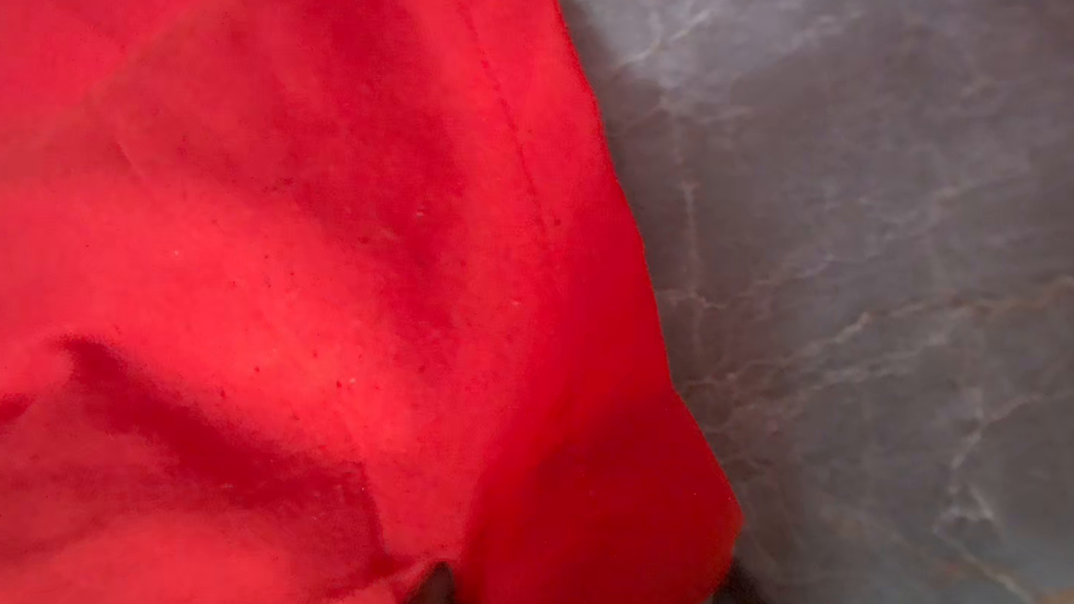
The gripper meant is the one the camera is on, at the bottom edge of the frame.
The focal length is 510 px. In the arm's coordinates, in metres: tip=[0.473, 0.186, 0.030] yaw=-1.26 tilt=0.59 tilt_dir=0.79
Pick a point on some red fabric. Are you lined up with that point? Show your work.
Red fabric: pixel (262, 338)
Going straight down, the gripper lands at: (572, 596)
Offset right in the image ≈ -0.066 m
Offset up in the image ≈ 0.045 m
Image right, in the arm's axes = (cos(yaw), sin(yaw)) = (cos(-1.26), sin(-1.26)) = (0.306, -0.952)
Image up, in the arm's axes = (-sin(yaw), cos(yaw)) = (0.952, 0.306)
Move = offset right · image right + offset up · image up = -0.066 · (0.306, -0.952) + 0.045 · (0.952, 0.306) = (0.023, 0.077) m
Target = tip + move = (0.473, 0.186) + (0.023, 0.077) = (0.496, 0.263) m
Distance to move = √(0.023² + 0.077²) = 0.080 m
Lined up (within 0.02 m)? 0.080 ≥ 0.02, so no
